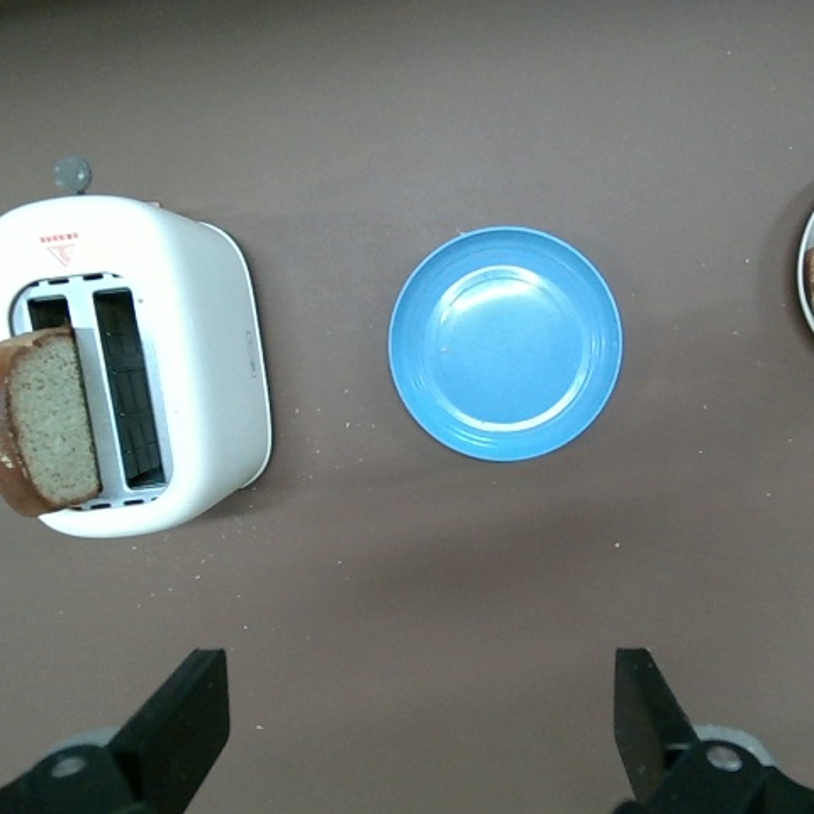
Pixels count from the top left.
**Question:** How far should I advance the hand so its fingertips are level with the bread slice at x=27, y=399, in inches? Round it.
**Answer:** Estimated 8 inches.

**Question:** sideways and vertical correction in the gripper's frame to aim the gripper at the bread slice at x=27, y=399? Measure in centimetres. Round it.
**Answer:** Move the gripper 23 centimetres left and 5 centimetres up.

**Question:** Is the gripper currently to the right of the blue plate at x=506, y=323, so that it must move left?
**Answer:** no

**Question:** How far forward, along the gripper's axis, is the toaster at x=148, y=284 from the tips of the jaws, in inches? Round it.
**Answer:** 10 inches in the pointing direction.

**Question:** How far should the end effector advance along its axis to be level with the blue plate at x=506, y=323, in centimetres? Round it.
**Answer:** The blue plate at x=506, y=323: 42 centimetres.

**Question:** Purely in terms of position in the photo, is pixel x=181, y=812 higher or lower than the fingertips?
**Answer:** In the photo, pixel x=181, y=812 appears lower than the fingertips.

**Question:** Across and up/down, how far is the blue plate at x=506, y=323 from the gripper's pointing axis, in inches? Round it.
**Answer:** Aligning the claw with the blue plate at x=506, y=323 in the tool frame takes 2 inches right and 4 inches up.

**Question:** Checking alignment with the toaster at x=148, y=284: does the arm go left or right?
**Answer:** Pretty sure it's left.

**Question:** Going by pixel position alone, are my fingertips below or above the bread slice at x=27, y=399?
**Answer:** In the camera image, the fingertips are below the bread slice at x=27, y=399.

